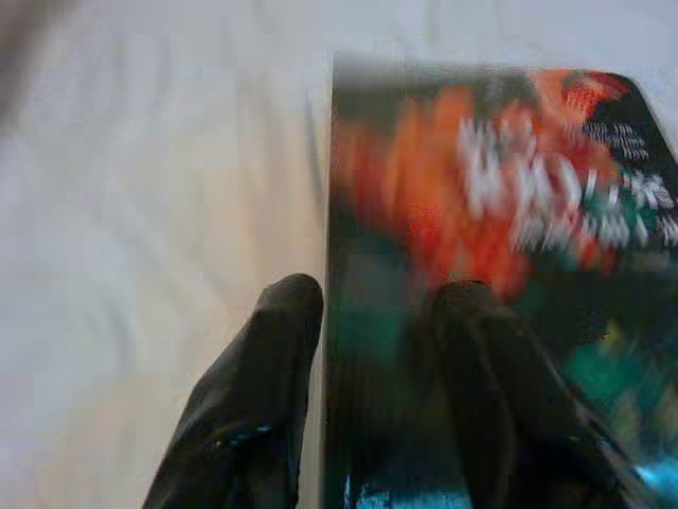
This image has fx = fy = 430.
Pick the nearer of the point at [113, 162] and the point at [226, 273].

point at [226, 273]

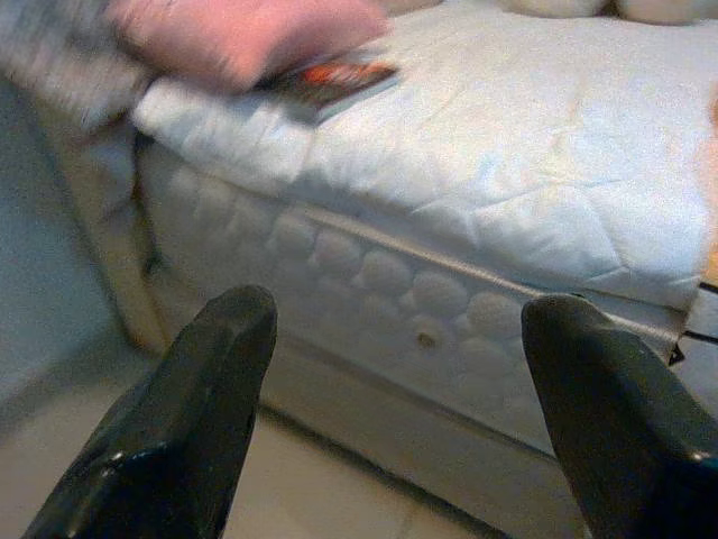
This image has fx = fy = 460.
Pick the nearer of the point at [35, 420] and the point at [587, 222].

point at [587, 222]

